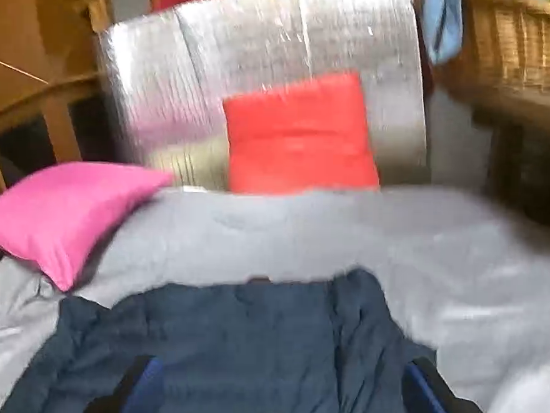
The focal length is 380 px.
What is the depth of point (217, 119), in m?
1.103
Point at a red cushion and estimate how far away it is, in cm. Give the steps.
Pixel: (299, 137)
Opposite edges: (229, 139), (367, 129)
Span in pixels = √((367 − 229)² + (139 − 129)²) = 138 px
True span ≈ 37.7 cm
Depth = focal length × true span ÷ span in pixels = 380 × 37.7 ÷ 138 = 103.8 cm
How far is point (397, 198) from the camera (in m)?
0.811
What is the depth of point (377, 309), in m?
0.396
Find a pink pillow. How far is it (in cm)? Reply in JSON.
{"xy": [49, 219], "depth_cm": 66.1}
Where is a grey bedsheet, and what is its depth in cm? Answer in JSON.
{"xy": [524, 332], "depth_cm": 39.1}
